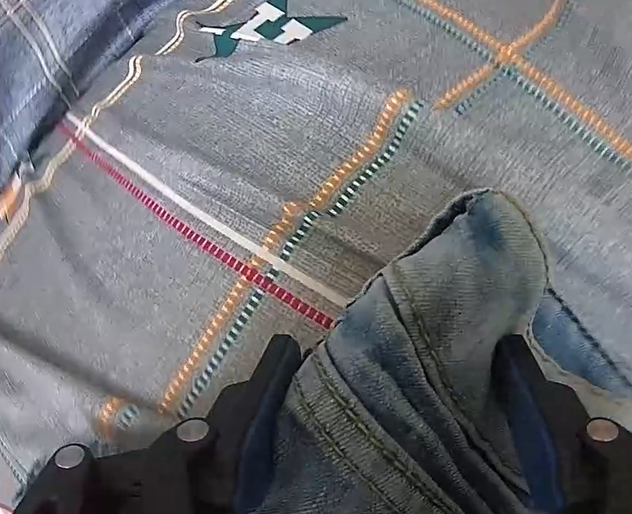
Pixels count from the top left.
Which of the grey star-print bedspread located at <490, 104> or the spot at <458, 426> is the shorter distance from the camera? the spot at <458, 426>
Which of the spot at <481, 3> and the jeans located at <418, 406> is at the front, depth-wise? the jeans located at <418, 406>
please estimate depth for the spot at <201, 104>
Report lengths in cm. 25.3 centimetres
